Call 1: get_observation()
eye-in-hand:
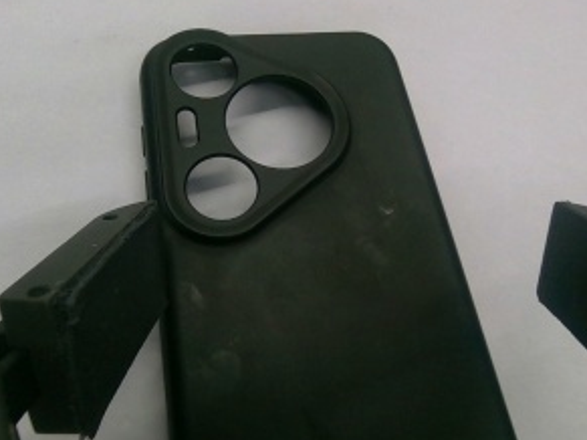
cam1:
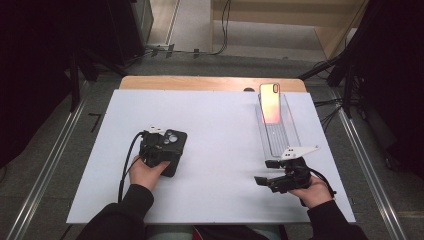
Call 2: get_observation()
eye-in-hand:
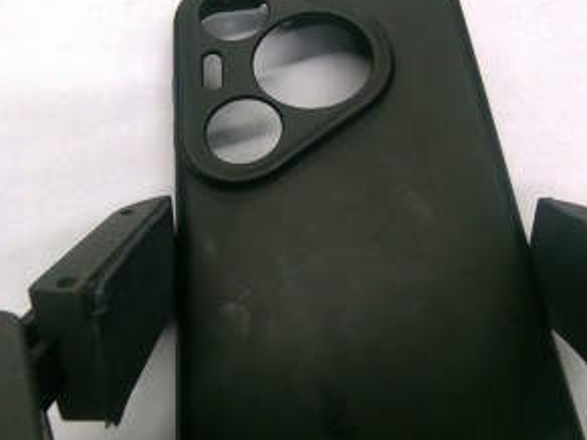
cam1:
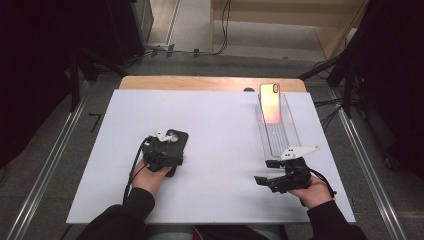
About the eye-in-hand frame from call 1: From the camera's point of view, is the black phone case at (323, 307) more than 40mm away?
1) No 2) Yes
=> 2)
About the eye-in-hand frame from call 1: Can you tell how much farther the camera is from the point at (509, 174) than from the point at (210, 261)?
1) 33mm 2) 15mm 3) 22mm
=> 1)
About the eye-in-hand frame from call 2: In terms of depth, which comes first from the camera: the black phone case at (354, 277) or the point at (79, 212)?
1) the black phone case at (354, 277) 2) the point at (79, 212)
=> 1)
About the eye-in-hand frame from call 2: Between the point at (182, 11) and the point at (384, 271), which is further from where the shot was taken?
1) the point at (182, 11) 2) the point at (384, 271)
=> 1)
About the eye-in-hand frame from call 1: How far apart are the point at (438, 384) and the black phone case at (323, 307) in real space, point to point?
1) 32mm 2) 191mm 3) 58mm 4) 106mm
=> 1)
